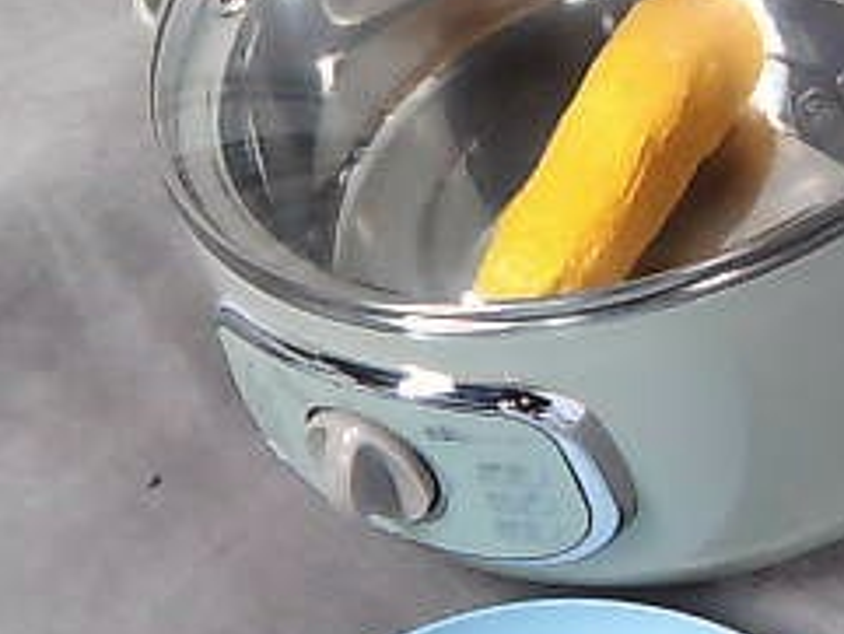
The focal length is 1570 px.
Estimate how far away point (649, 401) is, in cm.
36.2
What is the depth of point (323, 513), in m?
0.515
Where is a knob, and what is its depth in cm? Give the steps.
Pixel: (376, 474)
Endpoints: (310, 441), (435, 504)
Span in the image = √((435 − 310)² + (504 − 441)²) = 140 px
Actual span ≈ 3.6 cm
Distance = focal length × actual span / span in the image = 1570 × 3.6 / 140 = 40.4 cm
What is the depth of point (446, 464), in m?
0.391
